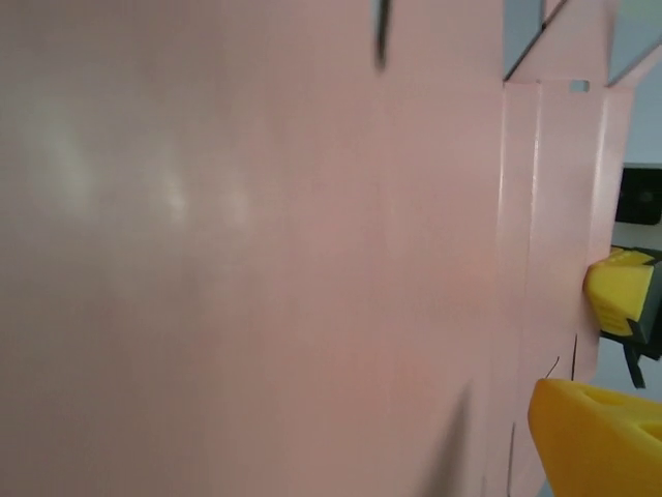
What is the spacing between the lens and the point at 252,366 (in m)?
0.080

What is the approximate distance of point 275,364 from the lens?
3.28 inches

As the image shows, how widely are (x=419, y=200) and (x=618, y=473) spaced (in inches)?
2.82

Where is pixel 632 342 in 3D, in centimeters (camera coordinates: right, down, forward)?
(18.7, 5.7, 24.6)

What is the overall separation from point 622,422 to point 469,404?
83mm

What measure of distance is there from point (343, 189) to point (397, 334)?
45 mm

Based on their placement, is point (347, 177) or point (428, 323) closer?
point (347, 177)

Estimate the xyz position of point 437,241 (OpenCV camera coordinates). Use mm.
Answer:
(33, -2, 121)

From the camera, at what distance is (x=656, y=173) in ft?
0.873

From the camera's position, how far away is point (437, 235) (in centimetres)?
12.1

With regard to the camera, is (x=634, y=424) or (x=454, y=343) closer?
(x=634, y=424)

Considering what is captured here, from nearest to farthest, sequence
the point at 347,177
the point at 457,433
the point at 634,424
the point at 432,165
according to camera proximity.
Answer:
the point at 634,424 < the point at 347,177 < the point at 432,165 < the point at 457,433

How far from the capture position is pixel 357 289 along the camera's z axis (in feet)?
0.323

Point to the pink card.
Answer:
[259, 259]

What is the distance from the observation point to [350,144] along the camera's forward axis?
9.2 centimetres

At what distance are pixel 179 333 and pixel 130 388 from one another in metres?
0.011

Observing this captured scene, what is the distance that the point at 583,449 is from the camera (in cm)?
7.4

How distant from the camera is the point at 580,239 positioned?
0.209 m
